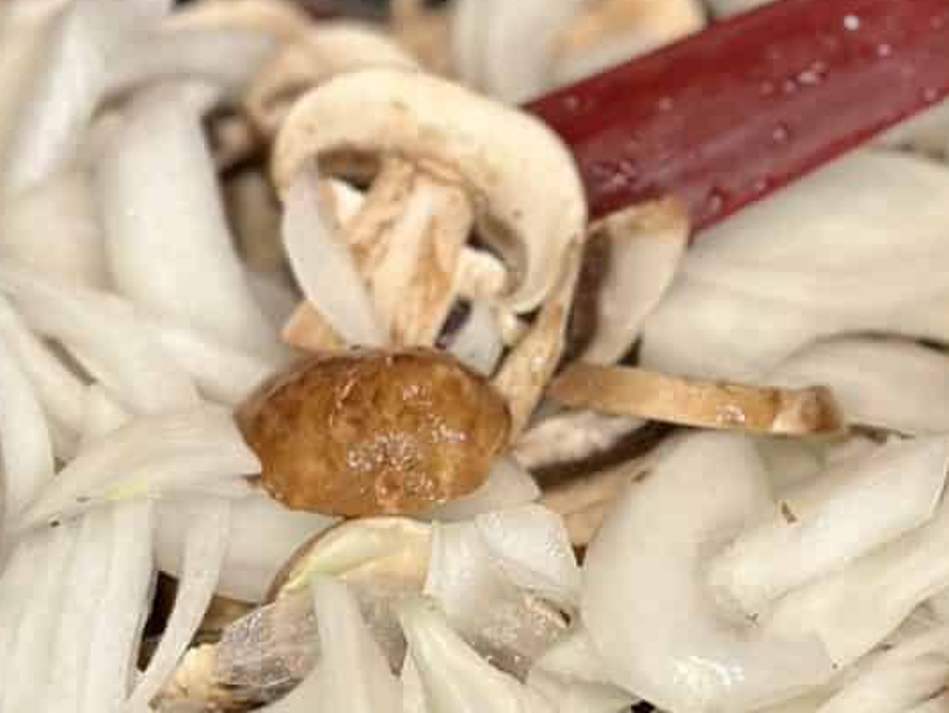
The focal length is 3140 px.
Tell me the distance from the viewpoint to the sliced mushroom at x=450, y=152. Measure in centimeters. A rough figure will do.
Somewhere near 48 cm.
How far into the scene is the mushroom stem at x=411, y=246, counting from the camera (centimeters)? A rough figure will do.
The depth is 48 cm.
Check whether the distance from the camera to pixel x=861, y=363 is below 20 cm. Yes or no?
No
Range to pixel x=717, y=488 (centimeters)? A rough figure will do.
Somewhere near 46 cm.
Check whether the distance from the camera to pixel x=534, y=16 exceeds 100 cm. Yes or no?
No
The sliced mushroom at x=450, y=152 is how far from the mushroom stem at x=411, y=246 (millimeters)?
Just about 16 mm.
